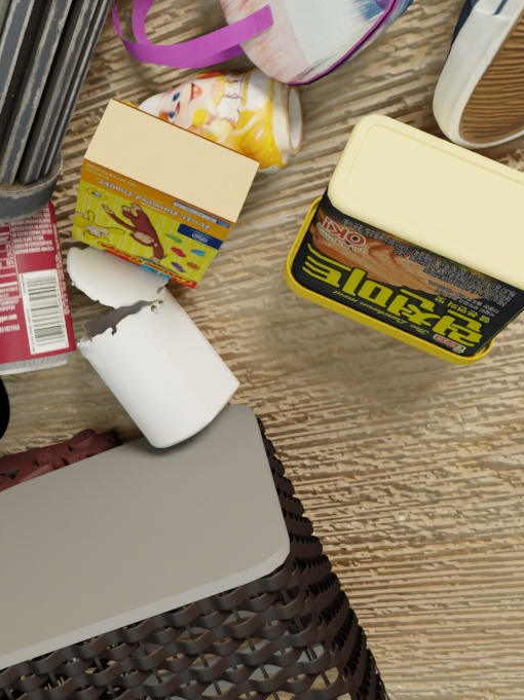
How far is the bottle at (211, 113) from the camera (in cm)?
56.6
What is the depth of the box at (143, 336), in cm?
64.7
